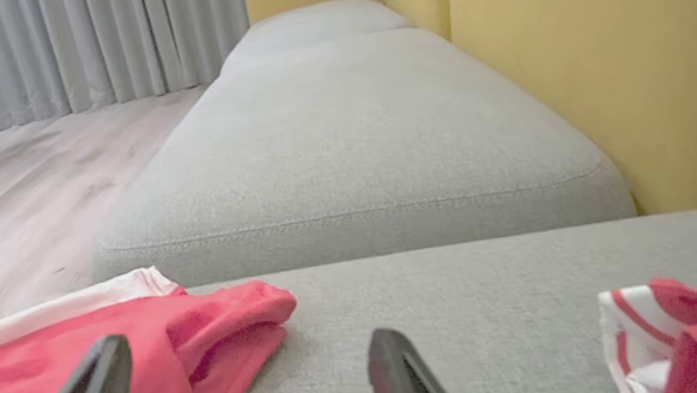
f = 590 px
Between the spot at x=335, y=181 and the spot at x=24, y=290, how far is it?
Options: 53.7 centimetres | 102.8 centimetres | 28.1 centimetres
=> 102.8 centimetres
In this picture, how far from the camera is the spot at x=458, y=312?
Options: 30.6 centimetres | 61.8 centimetres | 15.2 centimetres
=> 30.6 centimetres
How far does the spot at x=468, y=16 lie from the point of view of this shot?
Options: 133.5 centimetres | 237.7 centimetres
=> 133.5 centimetres
Which is nearest the camera out of the spot at x=24, y=290 and the spot at x=335, y=181?
Options: the spot at x=24, y=290 | the spot at x=335, y=181
=> the spot at x=335, y=181
Which is further off, the spot at x=695, y=107 or the spot at x=631, y=141?
Options: the spot at x=695, y=107 | the spot at x=631, y=141
=> the spot at x=631, y=141
Along the viewing direction, how far away is the spot at x=686, y=126?
Options: 56.5 centimetres | 34.2 centimetres
=> 56.5 centimetres
